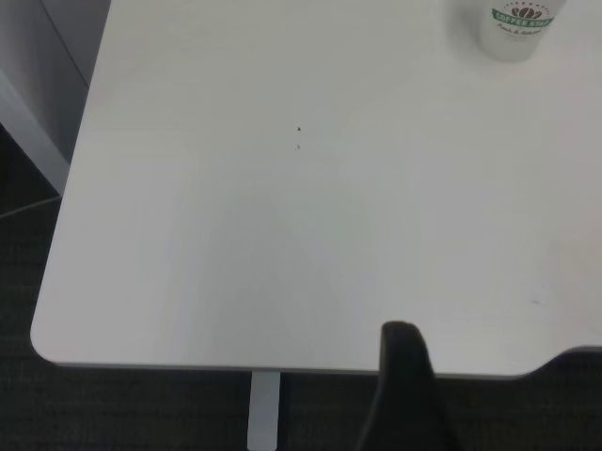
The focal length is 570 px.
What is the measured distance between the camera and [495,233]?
1.682 feet

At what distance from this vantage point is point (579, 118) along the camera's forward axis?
0.562 m

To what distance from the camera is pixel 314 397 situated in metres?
1.314

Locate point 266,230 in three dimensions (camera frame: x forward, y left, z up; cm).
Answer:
(52.3, 3.7, 0.2)

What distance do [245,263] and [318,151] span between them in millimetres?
134

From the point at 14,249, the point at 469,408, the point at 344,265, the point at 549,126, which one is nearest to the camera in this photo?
the point at 344,265

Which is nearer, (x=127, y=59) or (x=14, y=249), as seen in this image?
(x=127, y=59)

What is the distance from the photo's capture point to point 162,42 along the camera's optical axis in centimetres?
62.8

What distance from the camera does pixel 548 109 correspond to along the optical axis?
569 millimetres

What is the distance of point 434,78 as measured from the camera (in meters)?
0.592

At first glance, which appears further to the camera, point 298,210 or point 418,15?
point 418,15

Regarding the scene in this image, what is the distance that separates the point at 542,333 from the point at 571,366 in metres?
0.967

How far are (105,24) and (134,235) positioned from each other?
0.267 meters

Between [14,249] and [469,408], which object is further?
[14,249]

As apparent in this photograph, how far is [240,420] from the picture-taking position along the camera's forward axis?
1.309 m

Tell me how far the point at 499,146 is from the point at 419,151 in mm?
76

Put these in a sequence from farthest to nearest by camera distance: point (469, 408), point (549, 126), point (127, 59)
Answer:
point (469, 408), point (127, 59), point (549, 126)

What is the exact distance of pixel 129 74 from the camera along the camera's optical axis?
0.610 m

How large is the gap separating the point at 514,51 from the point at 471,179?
150mm

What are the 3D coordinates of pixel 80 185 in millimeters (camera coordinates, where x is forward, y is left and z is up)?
(552, 216, 45)

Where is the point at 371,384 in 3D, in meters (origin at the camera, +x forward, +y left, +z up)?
(1.325, -0.146, -0.351)

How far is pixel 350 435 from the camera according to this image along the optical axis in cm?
127.7

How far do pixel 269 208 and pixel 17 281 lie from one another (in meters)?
1.197
